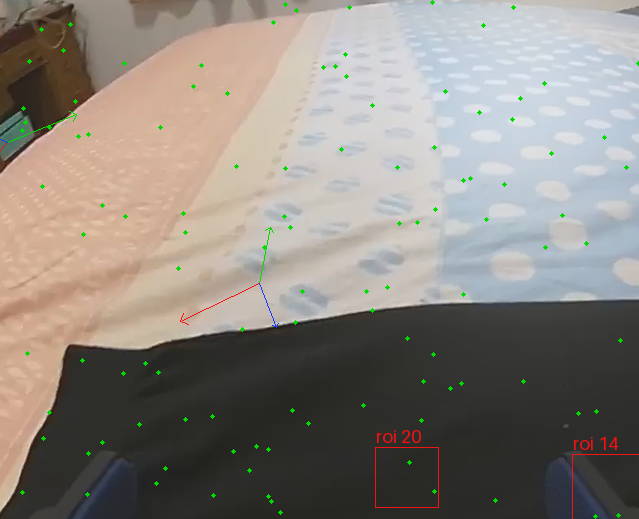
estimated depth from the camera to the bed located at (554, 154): 433 mm
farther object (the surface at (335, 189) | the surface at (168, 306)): the surface at (335, 189)
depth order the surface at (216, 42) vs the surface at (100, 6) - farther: the surface at (100, 6)
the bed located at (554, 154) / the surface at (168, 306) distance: 372 mm
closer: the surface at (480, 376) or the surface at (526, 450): the surface at (526, 450)
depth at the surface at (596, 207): 356 mm
